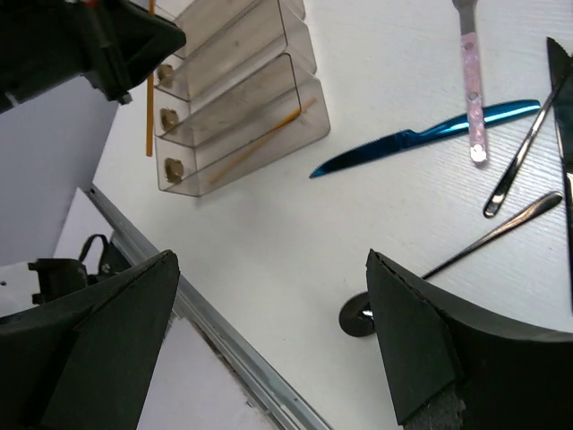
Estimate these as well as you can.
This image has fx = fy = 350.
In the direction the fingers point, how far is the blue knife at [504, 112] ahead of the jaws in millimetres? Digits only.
170
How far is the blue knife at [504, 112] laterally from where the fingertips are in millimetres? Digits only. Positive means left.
-186
